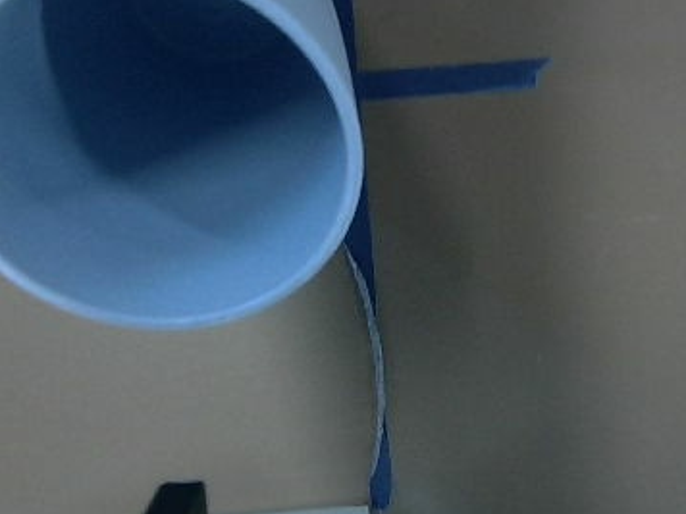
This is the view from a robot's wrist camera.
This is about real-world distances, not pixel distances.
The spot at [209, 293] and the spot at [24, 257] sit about 1.5 inches from each other.
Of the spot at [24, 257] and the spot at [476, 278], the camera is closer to the spot at [24, 257].
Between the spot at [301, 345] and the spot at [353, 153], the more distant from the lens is the spot at [301, 345].
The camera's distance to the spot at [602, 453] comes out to 14.6 inches.
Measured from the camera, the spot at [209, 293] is 7.6 inches away.
